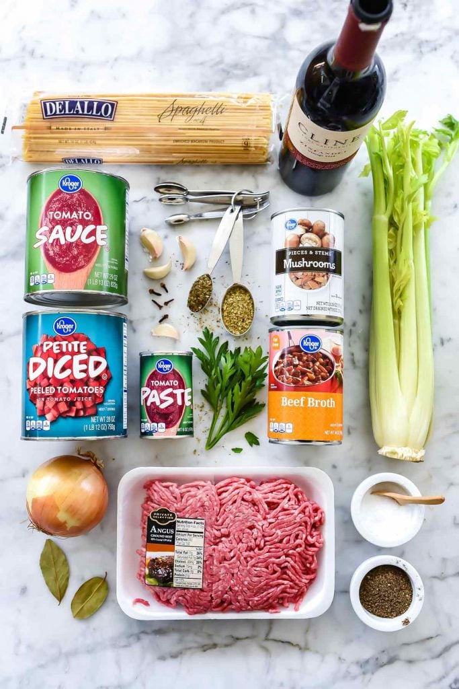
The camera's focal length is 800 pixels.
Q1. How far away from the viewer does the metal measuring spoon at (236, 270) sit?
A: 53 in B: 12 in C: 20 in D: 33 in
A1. D

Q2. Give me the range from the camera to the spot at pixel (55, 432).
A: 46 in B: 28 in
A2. B

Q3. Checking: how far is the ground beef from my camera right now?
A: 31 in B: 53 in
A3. A

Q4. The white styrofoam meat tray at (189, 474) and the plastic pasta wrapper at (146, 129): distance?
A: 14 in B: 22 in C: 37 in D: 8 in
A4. A

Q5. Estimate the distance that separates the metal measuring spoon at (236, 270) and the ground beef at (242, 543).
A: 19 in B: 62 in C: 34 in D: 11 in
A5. D

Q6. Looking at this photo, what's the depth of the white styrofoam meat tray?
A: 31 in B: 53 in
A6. A

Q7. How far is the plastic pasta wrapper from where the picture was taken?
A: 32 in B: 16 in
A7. A

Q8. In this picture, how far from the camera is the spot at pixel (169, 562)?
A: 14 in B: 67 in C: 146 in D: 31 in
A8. D

